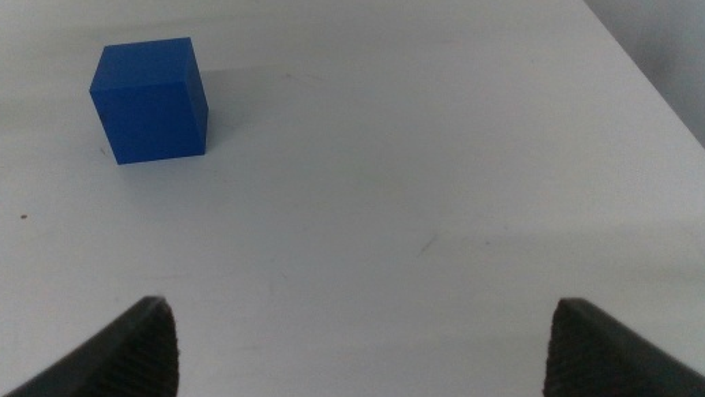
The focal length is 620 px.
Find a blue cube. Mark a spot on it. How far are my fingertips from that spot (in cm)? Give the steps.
Where the fingertips would meet: at (366, 337), depth ≈ 11.9 cm
Blue cube: at (150, 101), depth ≈ 34.2 cm
Forward = object depth − fingertip depth = 34.2 − 11.9 = 22.3 cm
Right of the fingertips ≈ -10.7 cm
Down from the fingertips ≈ -7.1 cm
Distance = √(forward² + right² + down²) = √(22.3² + (-10.7)² + (-7.1)²) = 25.7 cm
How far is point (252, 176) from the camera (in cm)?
35.3
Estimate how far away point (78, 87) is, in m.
0.437
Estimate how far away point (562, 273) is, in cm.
28.7
